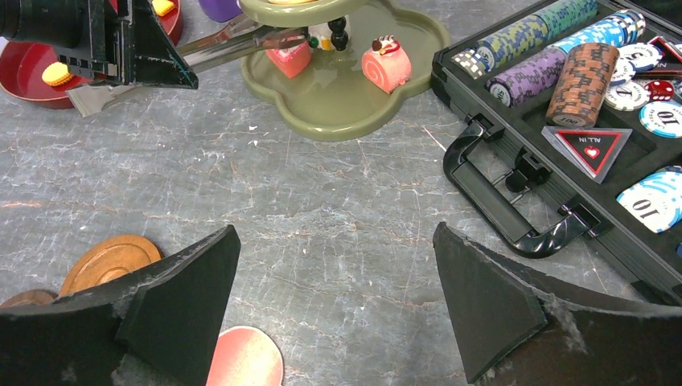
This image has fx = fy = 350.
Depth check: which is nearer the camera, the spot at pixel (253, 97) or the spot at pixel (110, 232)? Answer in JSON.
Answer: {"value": "spot at pixel (110, 232)"}
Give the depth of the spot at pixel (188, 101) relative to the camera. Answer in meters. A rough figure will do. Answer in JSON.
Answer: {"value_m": 0.48}
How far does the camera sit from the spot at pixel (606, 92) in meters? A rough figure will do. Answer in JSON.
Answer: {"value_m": 0.32}
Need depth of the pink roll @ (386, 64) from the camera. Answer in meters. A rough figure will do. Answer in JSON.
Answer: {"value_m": 0.40}
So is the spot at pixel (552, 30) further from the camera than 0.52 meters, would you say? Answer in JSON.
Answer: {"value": false}
